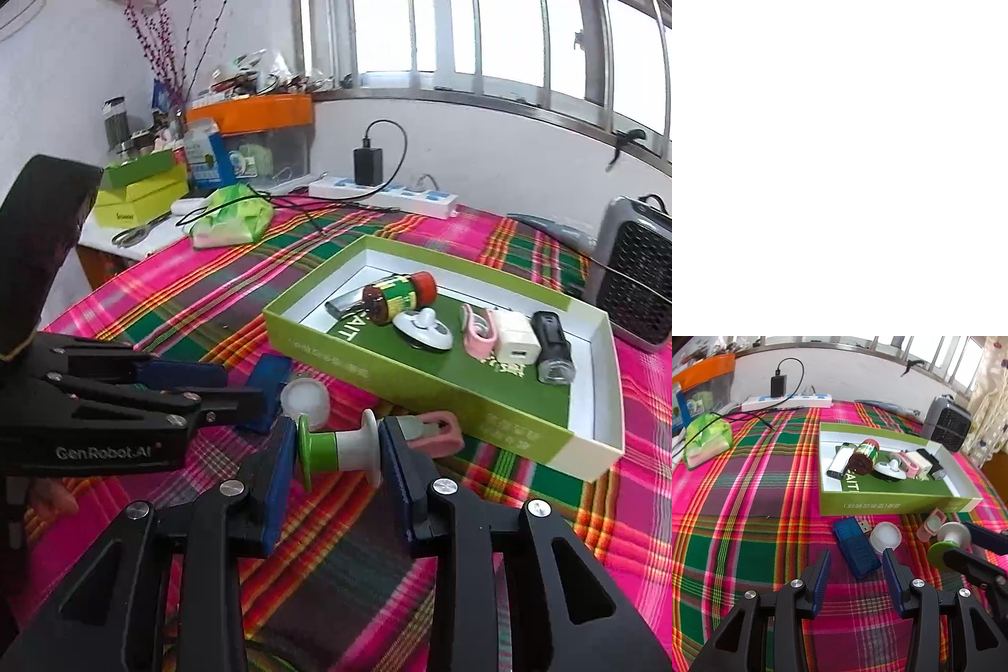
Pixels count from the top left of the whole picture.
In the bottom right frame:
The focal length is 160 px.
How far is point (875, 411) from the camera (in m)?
0.42
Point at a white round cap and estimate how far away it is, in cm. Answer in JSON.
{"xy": [885, 538], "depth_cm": 13.6}
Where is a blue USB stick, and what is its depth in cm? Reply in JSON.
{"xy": [856, 545], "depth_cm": 13.0}
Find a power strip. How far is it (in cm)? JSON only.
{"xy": [815, 403], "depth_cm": 33.3}
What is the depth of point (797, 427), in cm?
25.4
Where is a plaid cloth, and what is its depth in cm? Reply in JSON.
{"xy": [739, 504], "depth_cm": 14.0}
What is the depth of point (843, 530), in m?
0.14
